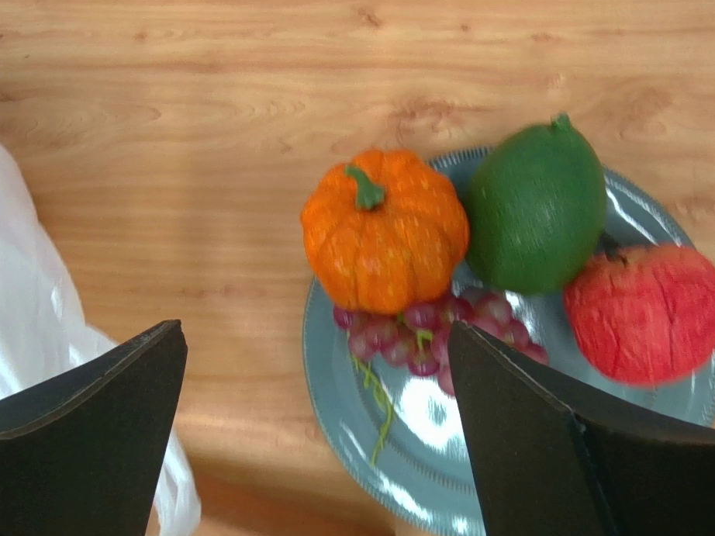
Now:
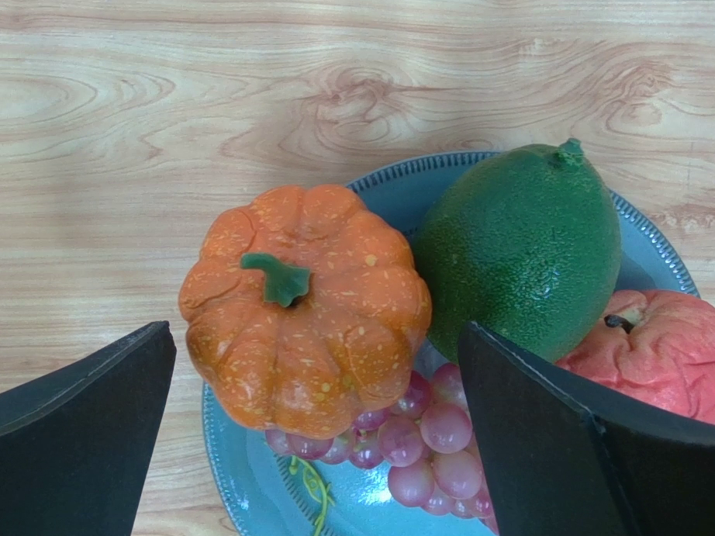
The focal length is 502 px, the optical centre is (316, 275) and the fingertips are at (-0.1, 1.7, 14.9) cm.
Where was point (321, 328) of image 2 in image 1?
[391, 221]
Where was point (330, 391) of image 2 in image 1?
[394, 258]
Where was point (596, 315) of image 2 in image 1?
[590, 237]
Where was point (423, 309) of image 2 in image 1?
[459, 221]
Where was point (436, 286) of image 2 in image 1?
[473, 216]
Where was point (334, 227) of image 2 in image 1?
[403, 169]
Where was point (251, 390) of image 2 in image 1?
[343, 258]
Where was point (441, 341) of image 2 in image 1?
[475, 264]
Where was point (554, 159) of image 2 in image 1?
[550, 127]
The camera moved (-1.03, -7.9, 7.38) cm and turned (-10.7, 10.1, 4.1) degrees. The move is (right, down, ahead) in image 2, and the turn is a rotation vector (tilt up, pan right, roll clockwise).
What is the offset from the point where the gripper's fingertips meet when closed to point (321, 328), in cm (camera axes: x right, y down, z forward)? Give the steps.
In image 1: (391, 221)
Lens distortion: small
Without the rotation = (391, 221) rotated by (10.7, -10.1, -4.1) degrees = (295, 122)
Parallax in y = 122 - 328 = -206 px
Pixels from centre = 122 - 275 = -153 px
Depth = (focal length * move down - pixels from centre * move ahead) / parallax = (502 * (-7.9) - (-153) * 7.38) / (-206) = (-3965.8 - (-1129.14)) / (-206) = -2836.66 / (-206) = 13.8 cm
Right of the camera = (x - centre x) * depth / focal length = (321 - 316) * 13.8 / 502 = 0.1 cm
Down from the camera = (y - centre y) * depth / focal length = (328 - 275) * 13.8 / 502 = 1.5 cm
From the fingertips = (right, down, depth) - fingertips = (0.1, 1.5, 13.8) - (-0.1, 1.7, 14.9) = (0.2, -0.2, -1.1) cm
If I closed now, would that point be between the fingertips? maybe
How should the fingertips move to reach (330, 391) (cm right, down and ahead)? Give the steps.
In image 1: (394, 258)
Lens distortion: small
Without the rotation = (394, 258) rotated by (10.7, -10.1, -4.1) degrees = (301, 161)
Parallax in y = 161 - 391 = -230 px
Pixels from centre = 161 - 275 = -114 px
Depth = (focal length * move down - pixels from centre * move ahead) / parallax = (502 * (-7.9) - (-114) * 7.38) / (-230) = (-3965.8 - (-841.32)) / (-230) = -3124.48 / (-230) = 13.6 cm
Right of the camera = (x - centre x) * depth / focal length = (330 - 316) * 13.6 / 502 = 0.4 cm
Down from the camera = (y - centre y) * depth / focal length = (391 - 275) * 13.6 / 502 = 3.1 cm
From the fingertips = (right, down, depth) - fingertips = (0.4, 3.1, 13.6) - (-0.1, 1.7, 14.9) = (0.5, 1.4, -1.3) cm
If I closed now, would that point be between the fingertips? yes
